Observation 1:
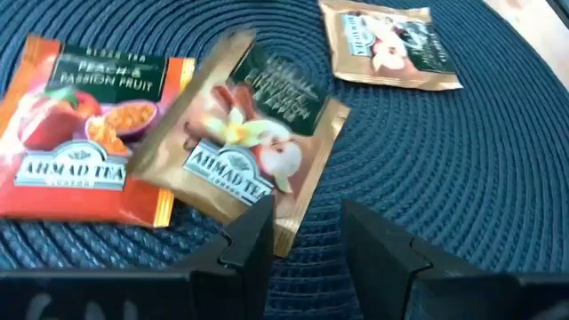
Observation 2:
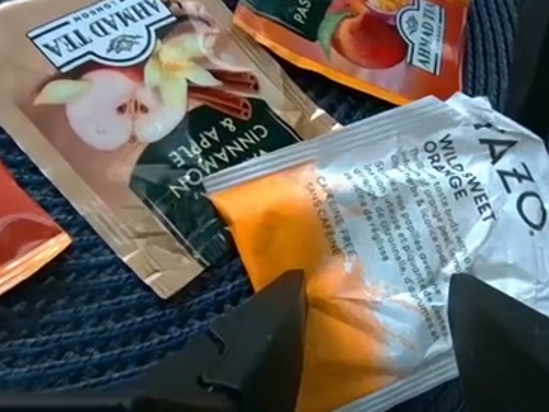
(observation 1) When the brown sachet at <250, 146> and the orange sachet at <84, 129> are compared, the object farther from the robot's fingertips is the orange sachet.
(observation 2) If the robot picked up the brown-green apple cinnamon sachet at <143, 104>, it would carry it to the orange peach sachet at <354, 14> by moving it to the right in the frame.
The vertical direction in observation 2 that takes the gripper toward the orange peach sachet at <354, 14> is up.
